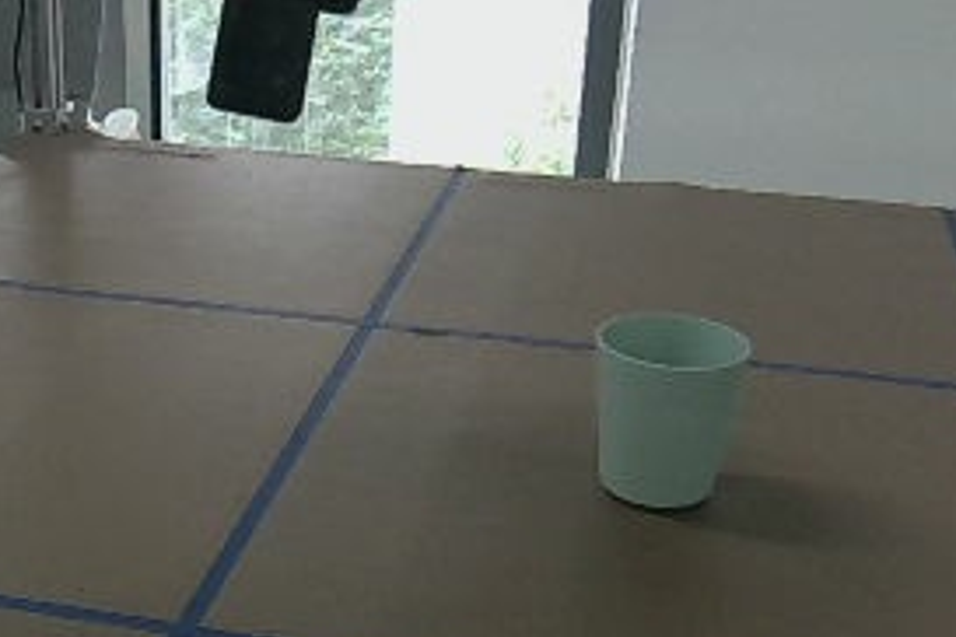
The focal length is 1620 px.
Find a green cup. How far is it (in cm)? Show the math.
Location: (667, 372)
Edge pixels: (674, 316), (674, 505)
Size in pixels = 505 - 316 = 189 px
Physical size ~ 10.2 cm
Depth = focal length * physical size / size in pixels = 1620 * 10.2 / 189 = 87.4 cm
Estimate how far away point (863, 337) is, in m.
1.066
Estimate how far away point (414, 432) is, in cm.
91.7
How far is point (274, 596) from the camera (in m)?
0.752
